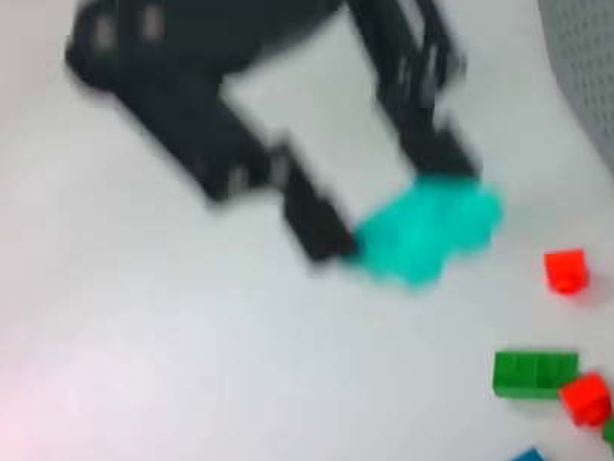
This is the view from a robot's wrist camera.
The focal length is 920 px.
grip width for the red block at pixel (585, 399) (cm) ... 1.6
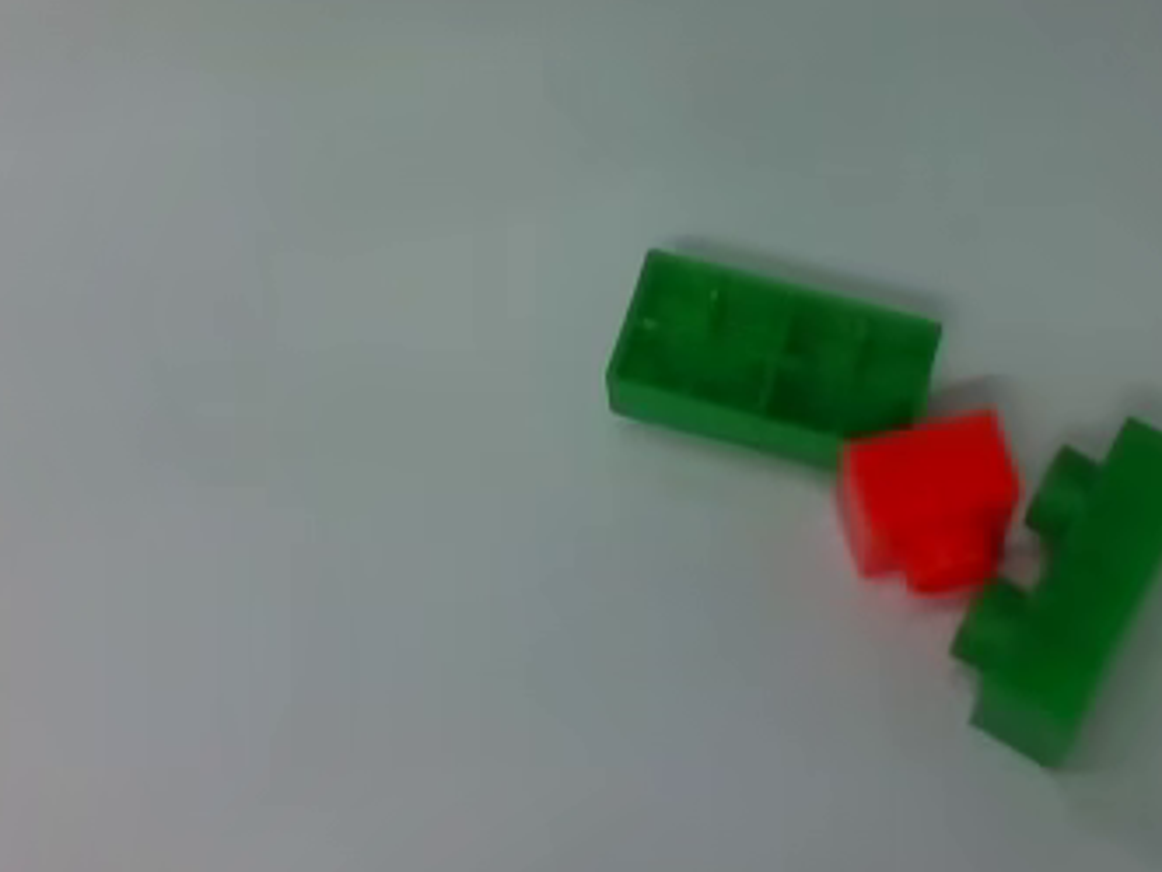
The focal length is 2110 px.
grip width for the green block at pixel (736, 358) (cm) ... 1.7
